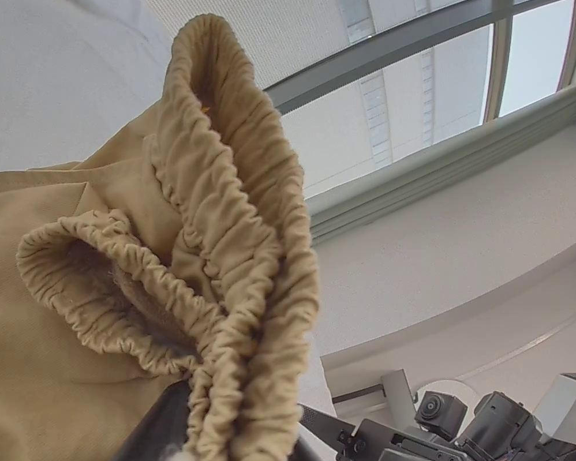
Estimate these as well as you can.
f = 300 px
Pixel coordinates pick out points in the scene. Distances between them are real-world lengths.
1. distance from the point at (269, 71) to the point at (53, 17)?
It's about 1.19 m.
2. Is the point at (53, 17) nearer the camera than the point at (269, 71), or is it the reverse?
The point at (53, 17) is in front.
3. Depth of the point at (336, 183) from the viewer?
I'd estimate 1.96 m.
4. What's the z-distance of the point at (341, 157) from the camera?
It's roughly 1.79 m from the lens.
